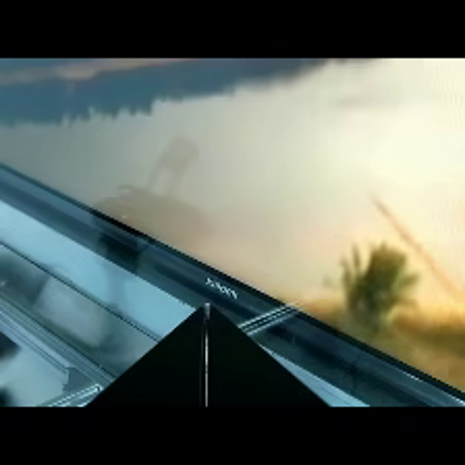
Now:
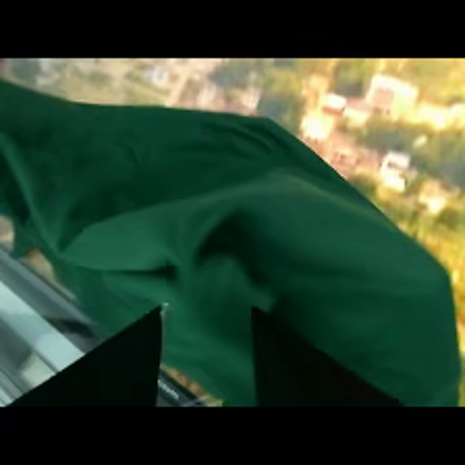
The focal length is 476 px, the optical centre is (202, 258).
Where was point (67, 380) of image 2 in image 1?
on the gripper
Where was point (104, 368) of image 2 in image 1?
on the gripper
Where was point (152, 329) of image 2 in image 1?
on the gripper
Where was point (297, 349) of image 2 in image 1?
on the gripper
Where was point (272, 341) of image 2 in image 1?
on the gripper
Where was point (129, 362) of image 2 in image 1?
on the gripper
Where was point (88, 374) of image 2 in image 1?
on the gripper
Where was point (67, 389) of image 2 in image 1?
on the gripper
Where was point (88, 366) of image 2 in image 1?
on the gripper
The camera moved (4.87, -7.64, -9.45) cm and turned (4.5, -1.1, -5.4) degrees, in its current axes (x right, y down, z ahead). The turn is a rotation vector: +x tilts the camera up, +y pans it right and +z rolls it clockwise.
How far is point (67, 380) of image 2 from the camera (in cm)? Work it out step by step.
In image 1: it moves with the camera, so can't triangulate
Depth by eye ≈ 13.4 cm
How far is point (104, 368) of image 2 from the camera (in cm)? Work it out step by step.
In image 1: it moves with the camera, so can't triangulate
Depth by eye ≈ 14.2 cm
